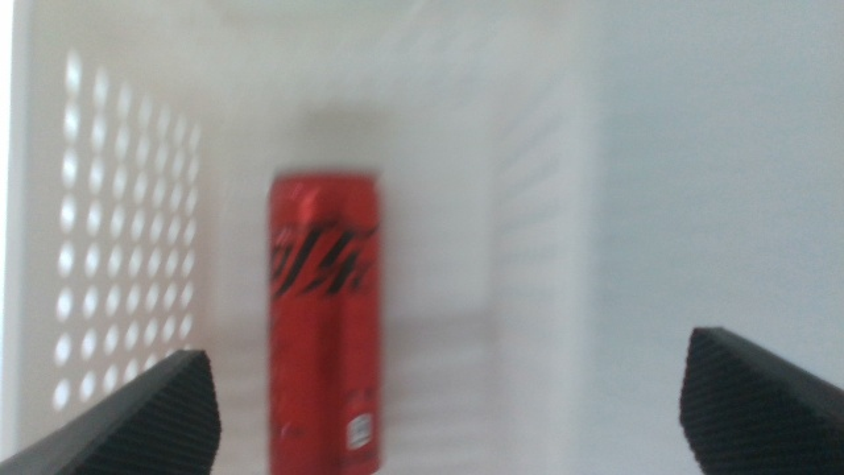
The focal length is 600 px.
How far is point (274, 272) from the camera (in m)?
0.267
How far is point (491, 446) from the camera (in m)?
0.324
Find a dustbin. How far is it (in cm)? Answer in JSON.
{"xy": [107, 265], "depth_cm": 22.7}
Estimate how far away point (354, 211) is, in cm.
26.4
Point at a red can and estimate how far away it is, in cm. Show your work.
Pixel: (323, 323)
Edge pixels: (269, 323), (380, 323)
Apparent size = 380 − 269 = 111 px
Physical size ≈ 4.9 cm
Distance = focal length × physical size ÷ apparent size = 600 × 4.9 ÷ 111 = 26.5 cm
